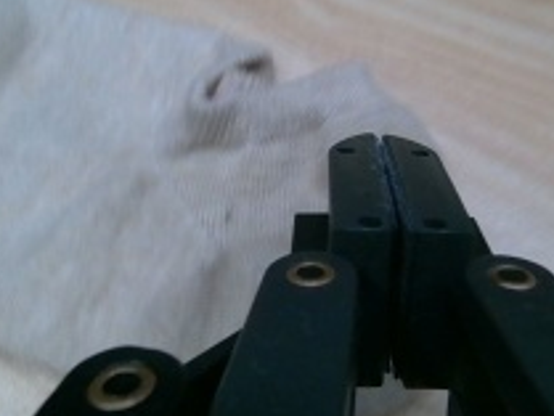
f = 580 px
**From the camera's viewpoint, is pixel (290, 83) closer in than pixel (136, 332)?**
no

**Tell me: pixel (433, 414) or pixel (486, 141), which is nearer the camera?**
pixel (433, 414)

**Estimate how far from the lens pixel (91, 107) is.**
roughly 12.7 cm

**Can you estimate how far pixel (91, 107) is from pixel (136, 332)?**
roughly 5.4 cm

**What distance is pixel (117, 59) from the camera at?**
roughly 13.7 cm

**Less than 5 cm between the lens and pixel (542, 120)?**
no

